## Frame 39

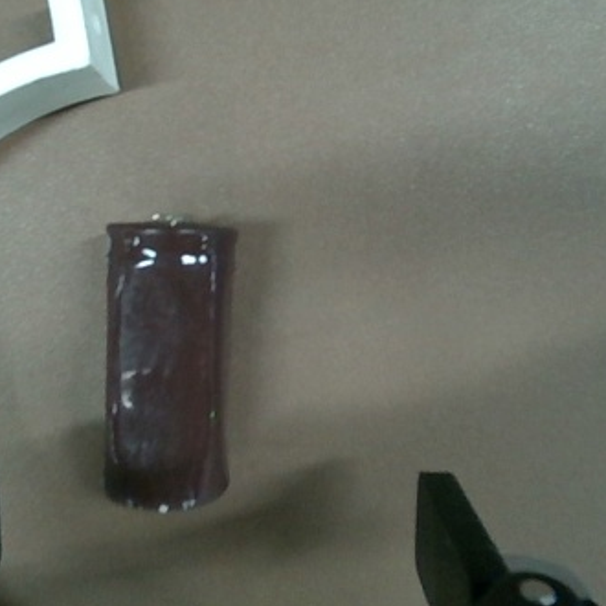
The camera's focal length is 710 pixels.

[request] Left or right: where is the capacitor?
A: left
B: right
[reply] A: left
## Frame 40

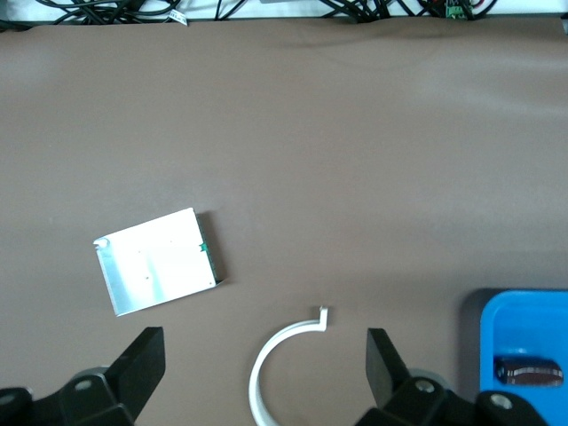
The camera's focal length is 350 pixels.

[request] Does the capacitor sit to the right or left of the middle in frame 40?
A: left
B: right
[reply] B: right
